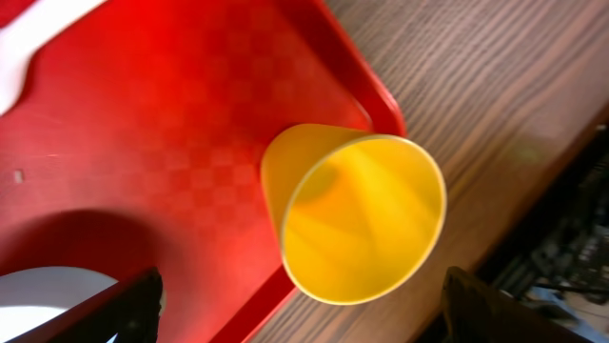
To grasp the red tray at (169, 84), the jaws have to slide left.
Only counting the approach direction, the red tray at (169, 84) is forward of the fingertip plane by 9 cm.
